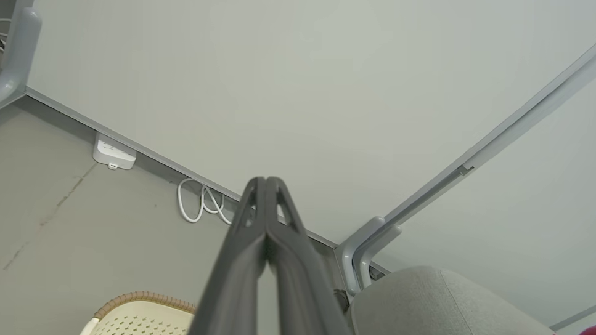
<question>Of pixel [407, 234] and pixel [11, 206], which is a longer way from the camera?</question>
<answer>pixel [407, 234]</answer>
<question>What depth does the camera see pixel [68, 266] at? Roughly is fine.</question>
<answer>19 in</answer>
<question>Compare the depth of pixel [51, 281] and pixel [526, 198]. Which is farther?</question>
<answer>pixel [526, 198]</answer>
